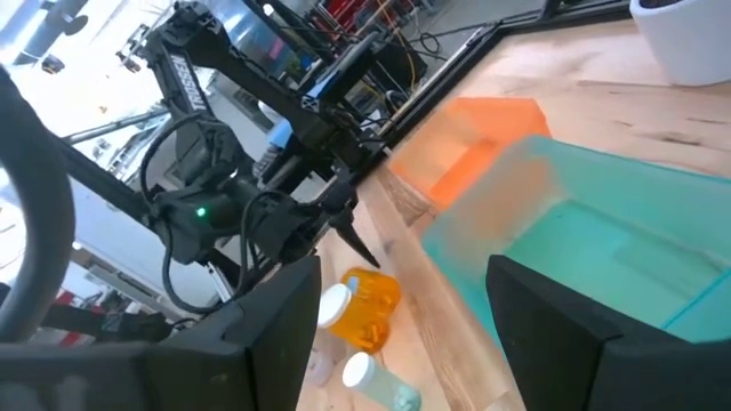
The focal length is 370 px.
If the camera had to face the teal bin at (612, 222) squarely, which way would it rotate, left or right?
Answer: Right
To slide the teal bin at (612, 222) away from the centre of the photo, which side of it should I push, left or right?
Answer: Left
